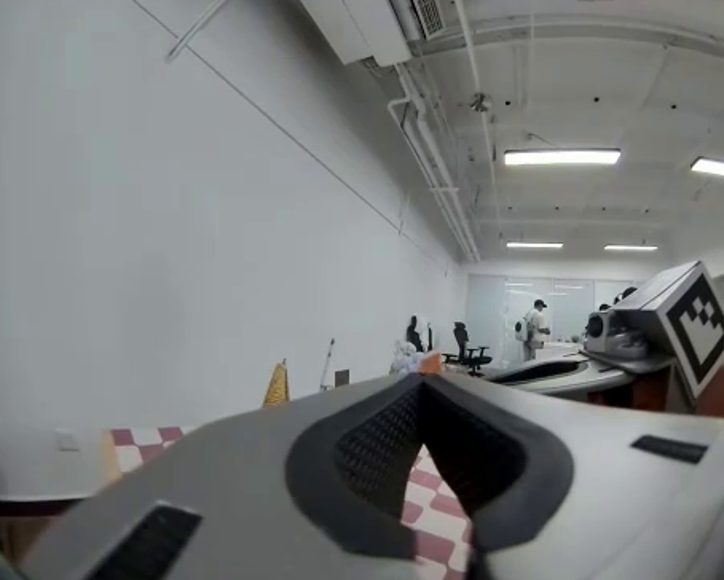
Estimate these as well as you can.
the depth at pixel (396, 56) (centimetres)? Number only.
Answer:
112
So is pixel (190, 257) further from the camera than 40 centimeters, would you say?
Answer:
Yes
Need depth of pixel (603, 212) from the camera. In centimetres, please. Number only.
Answer:
285
Which has more distance from the camera: pixel (472, 147) or pixel (314, 203)?
Answer:
pixel (472, 147)
Tell me how far it is between pixel (501, 257) and pixel (396, 56). In centimetres, please. Number only.
Answer:
399
Camera-to-pixel (573, 278) range (centimetres)? Number only.
Answer:
337
How far into the scene is pixel (501, 257), counting from the camera (centimetres)? Number only.
Answer:
411
Tell me how far it is between pixel (472, 147) and pixel (573, 278). In centimetres, please. Number only.
Answer:
304
